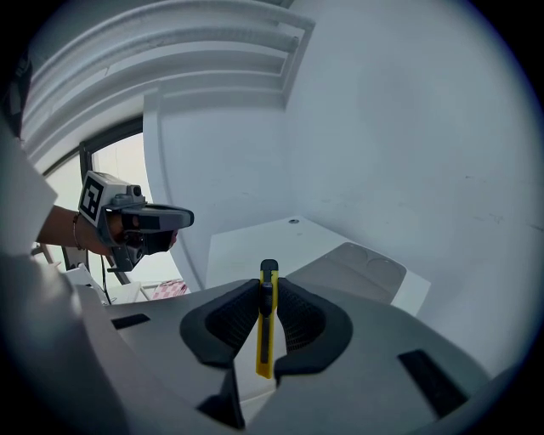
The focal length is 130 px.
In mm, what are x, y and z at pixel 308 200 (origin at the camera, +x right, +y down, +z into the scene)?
(248, -103, 856)

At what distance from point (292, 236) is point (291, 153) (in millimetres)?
637

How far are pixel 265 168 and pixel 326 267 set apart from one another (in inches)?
32.58

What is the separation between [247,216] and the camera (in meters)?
0.983

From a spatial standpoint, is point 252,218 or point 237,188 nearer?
point 237,188

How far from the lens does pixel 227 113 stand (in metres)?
0.737

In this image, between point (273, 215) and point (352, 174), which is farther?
point (273, 215)

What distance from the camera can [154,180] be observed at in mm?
644

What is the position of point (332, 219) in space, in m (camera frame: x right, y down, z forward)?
(0.347, 0.026, 0.691)

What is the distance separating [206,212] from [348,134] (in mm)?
970

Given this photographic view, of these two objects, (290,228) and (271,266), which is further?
(290,228)

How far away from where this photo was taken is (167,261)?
41.01 inches

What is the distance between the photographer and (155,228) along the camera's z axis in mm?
145

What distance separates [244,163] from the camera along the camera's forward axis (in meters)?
0.876

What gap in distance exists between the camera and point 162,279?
106.5 centimetres

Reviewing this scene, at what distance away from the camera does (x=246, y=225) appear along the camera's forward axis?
3.277 feet

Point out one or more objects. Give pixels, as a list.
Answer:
- yellow utility knife (266, 320)

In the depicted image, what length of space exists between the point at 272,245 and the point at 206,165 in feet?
2.245
